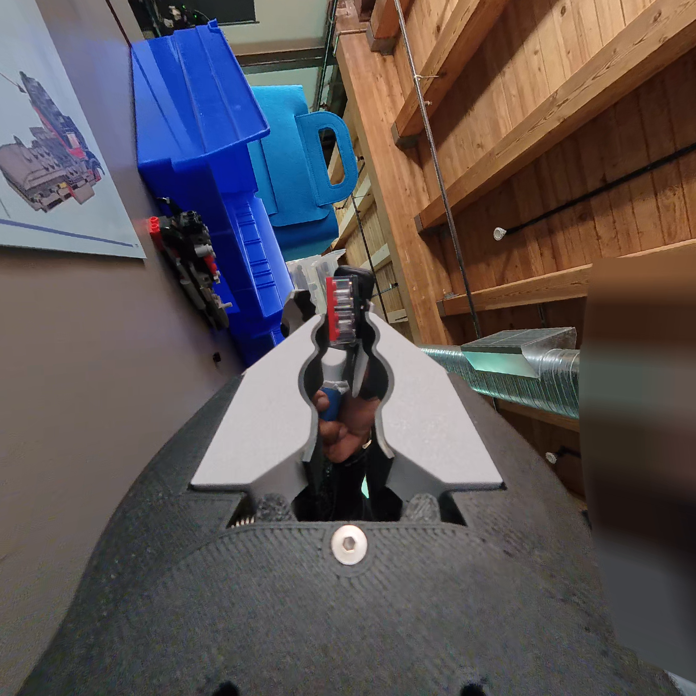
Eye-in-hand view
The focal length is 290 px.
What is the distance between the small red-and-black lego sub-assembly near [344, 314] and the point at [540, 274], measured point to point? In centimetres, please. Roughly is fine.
339 centimeters.

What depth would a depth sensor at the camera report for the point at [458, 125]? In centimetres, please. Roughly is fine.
328 centimeters.

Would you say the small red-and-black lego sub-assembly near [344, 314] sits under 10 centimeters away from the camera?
No.

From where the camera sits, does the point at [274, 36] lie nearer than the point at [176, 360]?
No.

